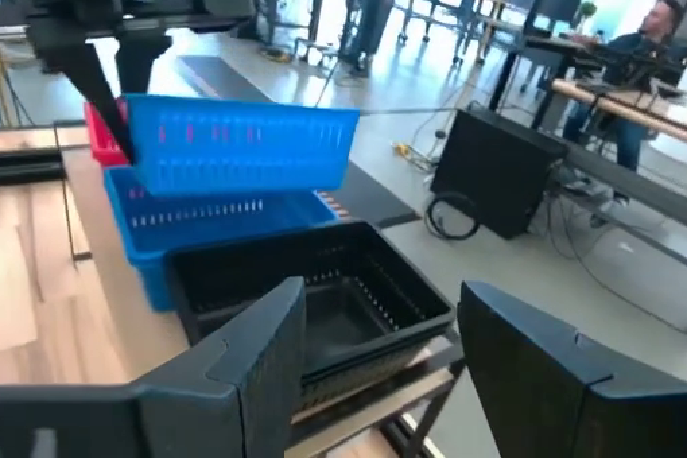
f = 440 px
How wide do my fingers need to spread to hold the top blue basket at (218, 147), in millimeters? 57 mm
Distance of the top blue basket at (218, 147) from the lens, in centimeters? 26.6 cm
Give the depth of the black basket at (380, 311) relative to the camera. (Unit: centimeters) 33.0 cm
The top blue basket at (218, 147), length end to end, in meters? 0.139 m
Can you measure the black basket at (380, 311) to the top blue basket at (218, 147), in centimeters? 16.7 cm
